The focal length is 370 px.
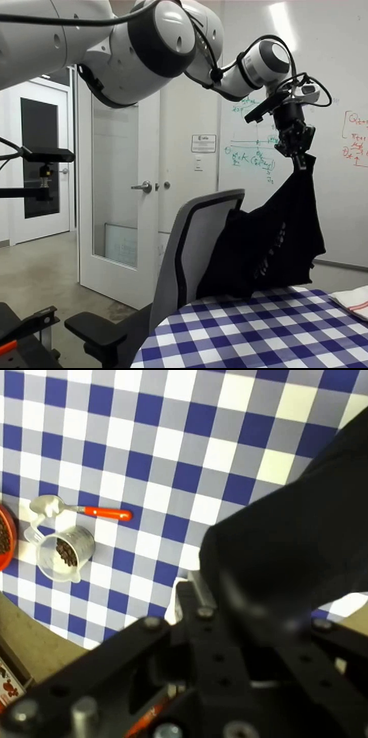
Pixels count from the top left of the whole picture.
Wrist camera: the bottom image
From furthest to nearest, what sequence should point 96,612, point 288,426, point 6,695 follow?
point 6,695 → point 96,612 → point 288,426

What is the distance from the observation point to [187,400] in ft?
1.795

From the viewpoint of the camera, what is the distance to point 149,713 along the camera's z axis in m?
0.115

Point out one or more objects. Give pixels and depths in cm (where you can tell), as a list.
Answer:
- blue-and-white checkered round table (168,472): 59.1 cm
- clear measuring cup (81,541)
- red-handled metal spoon (98,510): 63.9 cm

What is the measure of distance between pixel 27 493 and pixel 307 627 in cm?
64.8

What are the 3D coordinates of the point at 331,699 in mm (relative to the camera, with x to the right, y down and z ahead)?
(32, 32, 86)

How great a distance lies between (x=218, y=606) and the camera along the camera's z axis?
13.6 cm

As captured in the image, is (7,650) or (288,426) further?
(7,650)

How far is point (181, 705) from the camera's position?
0.091m

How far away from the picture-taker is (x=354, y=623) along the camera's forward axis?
4.751 ft

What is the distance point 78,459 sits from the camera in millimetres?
618

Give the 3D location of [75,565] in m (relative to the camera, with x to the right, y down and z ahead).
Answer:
(-0.196, 0.021, 0.655)

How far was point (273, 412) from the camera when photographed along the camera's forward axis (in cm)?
53.0

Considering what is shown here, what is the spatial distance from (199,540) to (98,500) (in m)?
0.187

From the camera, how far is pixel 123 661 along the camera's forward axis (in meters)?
0.101

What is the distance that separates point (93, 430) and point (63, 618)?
0.390 m

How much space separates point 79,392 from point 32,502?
20.6 cm

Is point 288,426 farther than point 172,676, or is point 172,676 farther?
point 288,426
